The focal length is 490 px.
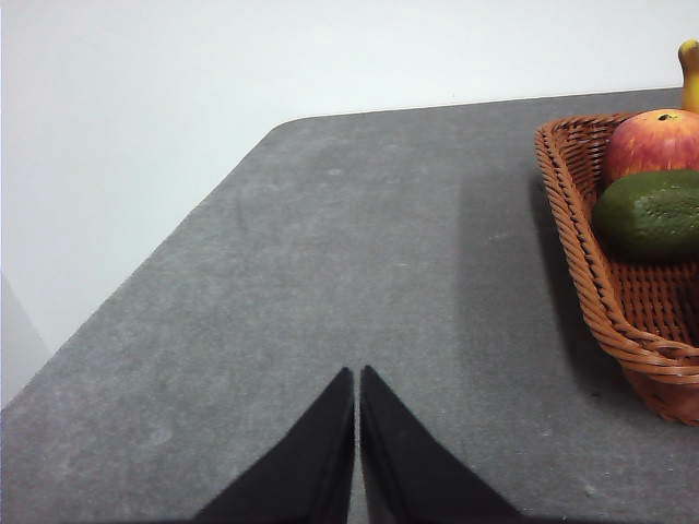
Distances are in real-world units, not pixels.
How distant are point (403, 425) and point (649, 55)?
71.1 centimetres

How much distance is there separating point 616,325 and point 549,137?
8.83 inches

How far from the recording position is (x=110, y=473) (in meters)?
0.254

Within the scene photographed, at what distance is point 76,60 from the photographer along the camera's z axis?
0.753 meters

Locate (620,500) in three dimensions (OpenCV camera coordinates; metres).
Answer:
(0.110, 0.100, 0.209)

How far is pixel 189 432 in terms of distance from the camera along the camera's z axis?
0.885 ft

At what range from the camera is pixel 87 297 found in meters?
0.959

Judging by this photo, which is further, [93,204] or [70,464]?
[93,204]

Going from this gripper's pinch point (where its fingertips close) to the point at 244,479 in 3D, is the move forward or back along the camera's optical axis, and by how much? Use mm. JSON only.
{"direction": "back", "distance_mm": 47}

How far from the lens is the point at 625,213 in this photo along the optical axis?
30.2 centimetres

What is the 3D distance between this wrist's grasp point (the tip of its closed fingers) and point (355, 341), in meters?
0.192

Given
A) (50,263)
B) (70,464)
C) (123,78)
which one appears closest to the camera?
(70,464)

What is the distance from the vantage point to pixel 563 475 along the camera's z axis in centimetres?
22.2

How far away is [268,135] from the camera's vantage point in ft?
2.380

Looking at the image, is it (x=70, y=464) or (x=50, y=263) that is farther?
(x=50, y=263)

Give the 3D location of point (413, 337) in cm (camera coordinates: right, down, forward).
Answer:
(3.5, 4.7, 30.9)

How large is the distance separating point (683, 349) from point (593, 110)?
497mm

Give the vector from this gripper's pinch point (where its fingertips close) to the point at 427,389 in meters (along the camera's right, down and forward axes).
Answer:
(0.037, 0.040, 0.150)

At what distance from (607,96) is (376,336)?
1.729 feet

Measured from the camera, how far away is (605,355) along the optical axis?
10.85 inches

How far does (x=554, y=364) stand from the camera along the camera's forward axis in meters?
0.276

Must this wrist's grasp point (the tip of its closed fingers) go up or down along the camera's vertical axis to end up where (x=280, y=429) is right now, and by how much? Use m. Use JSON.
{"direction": "down", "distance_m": 0.059}

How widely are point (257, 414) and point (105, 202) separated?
28.42 inches

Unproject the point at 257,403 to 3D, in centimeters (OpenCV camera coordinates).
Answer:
(-5.7, 8.0, 28.1)

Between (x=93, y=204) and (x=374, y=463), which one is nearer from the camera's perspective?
(x=374, y=463)

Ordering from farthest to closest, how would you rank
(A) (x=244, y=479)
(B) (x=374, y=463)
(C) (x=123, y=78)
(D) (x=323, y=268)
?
(C) (x=123, y=78) > (D) (x=323, y=268) > (B) (x=374, y=463) > (A) (x=244, y=479)

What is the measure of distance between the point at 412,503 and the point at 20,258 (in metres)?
1.067
